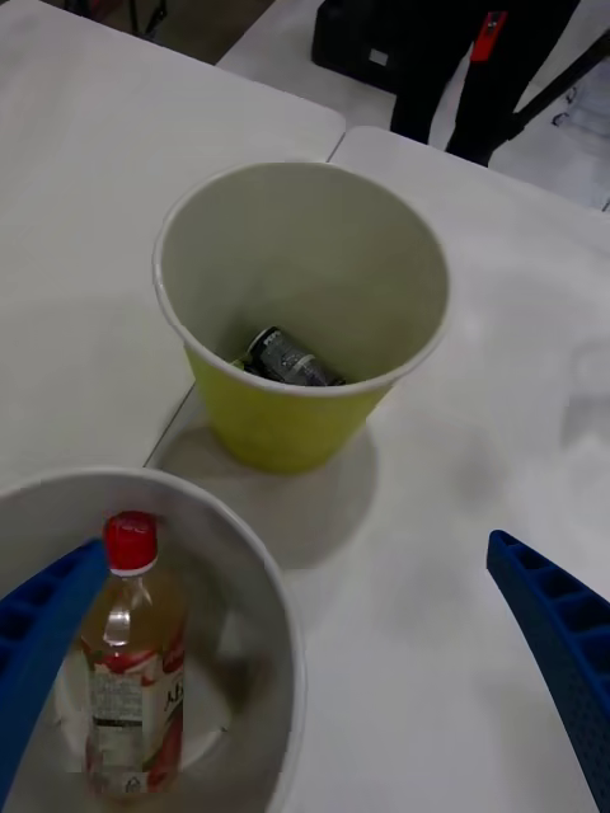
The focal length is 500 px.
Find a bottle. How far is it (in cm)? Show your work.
Position in the image: (132, 644)
Edge pixels: (85, 655), (183, 657)
Span in pixels = √((183 - 85)² + (657 - 655)²) = 98 px
Real span ≈ 6.0 cm
Depth = focal length × real span / span in pixels = 500 × 6.0 / 98 = 30.6 cm
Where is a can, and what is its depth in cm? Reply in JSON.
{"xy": [273, 353], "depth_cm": 49.9}
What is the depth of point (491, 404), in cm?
57.4
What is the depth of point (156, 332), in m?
0.56
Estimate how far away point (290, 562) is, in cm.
47.3
